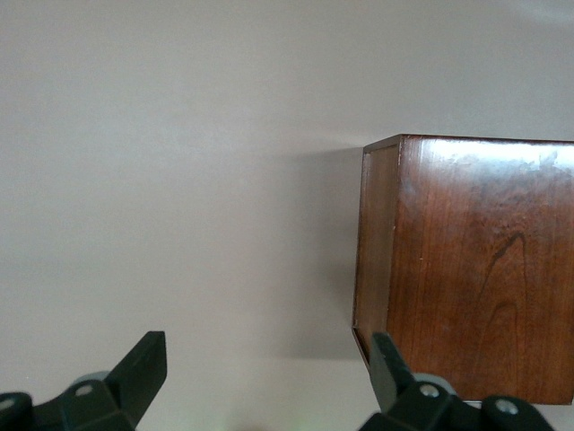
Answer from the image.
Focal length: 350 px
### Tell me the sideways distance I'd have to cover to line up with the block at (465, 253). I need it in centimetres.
Right: 22.9 cm

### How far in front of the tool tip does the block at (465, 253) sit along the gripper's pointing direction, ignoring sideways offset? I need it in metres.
0.269 m

